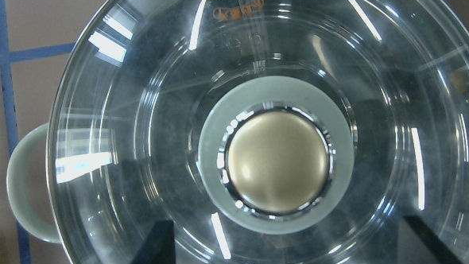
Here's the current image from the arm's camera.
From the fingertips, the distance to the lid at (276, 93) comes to 5.8 cm.
